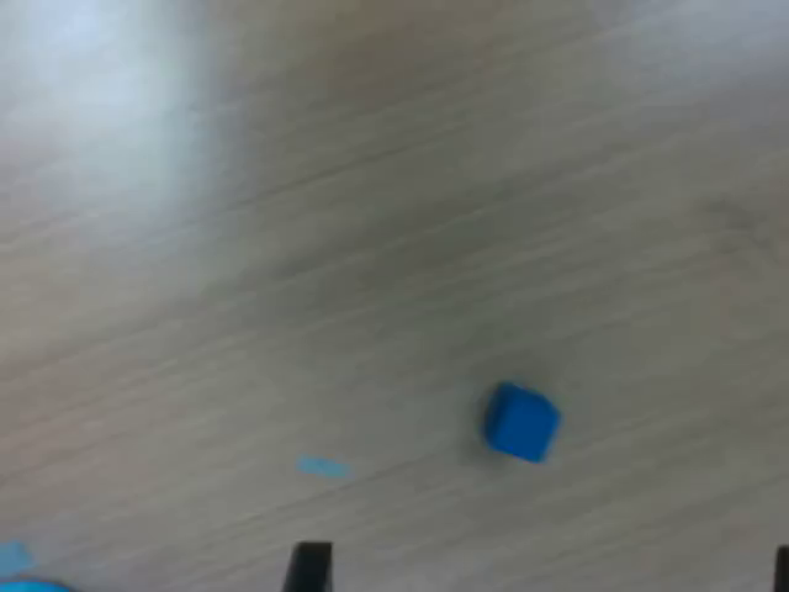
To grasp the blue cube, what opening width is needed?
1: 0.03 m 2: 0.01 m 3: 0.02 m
1
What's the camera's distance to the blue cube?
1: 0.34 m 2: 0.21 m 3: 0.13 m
1
